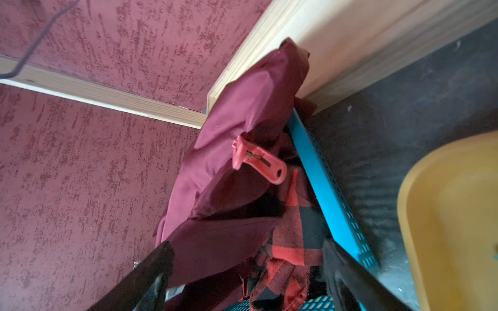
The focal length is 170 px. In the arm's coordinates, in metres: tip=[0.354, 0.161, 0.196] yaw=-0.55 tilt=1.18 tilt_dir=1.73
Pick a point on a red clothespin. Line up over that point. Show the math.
Red clothespin: at (258, 161)
Where the gripper would land: (391, 234)
Error right in the picture ≈ -0.013 m
Error up in the picture ≈ 0.053 m
Picture right, in the arm's axes = (cos(yaw), sin(yaw)) = (cos(-0.55), sin(-0.55)) = (0.853, -0.523)
Picture up, in the arm's axes = (-sin(yaw), cos(yaw)) = (0.523, 0.853)
Move = error right × picture right + error up × picture up = -0.013 × (0.853, -0.523) + 0.053 × (0.523, 0.853) = (0.017, 0.052) m
New position = tip + move = (0.354, 0.161) + (0.017, 0.052) = (0.371, 0.213) m
Length of the move = √(0.017² + 0.052²) = 0.055 m
Already lined up (within 0.02 m)? 0.055 ≥ 0.02, so no
